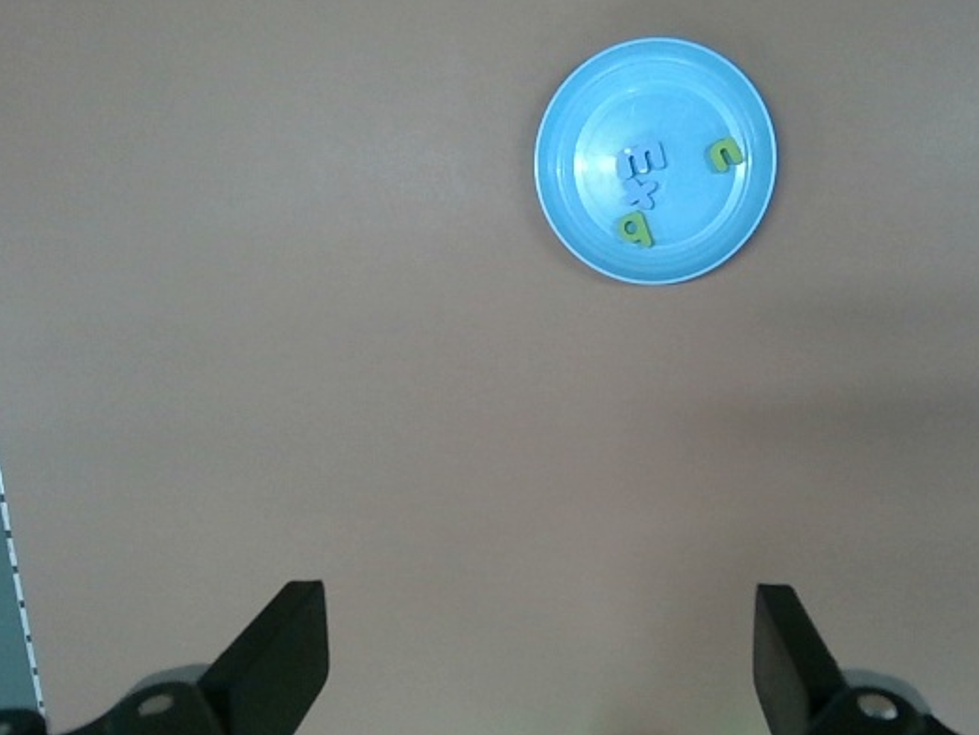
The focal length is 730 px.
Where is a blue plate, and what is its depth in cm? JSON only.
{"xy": [657, 160], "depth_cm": 61.9}
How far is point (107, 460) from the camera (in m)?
0.721
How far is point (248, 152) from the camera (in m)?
0.655
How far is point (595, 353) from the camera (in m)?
0.659
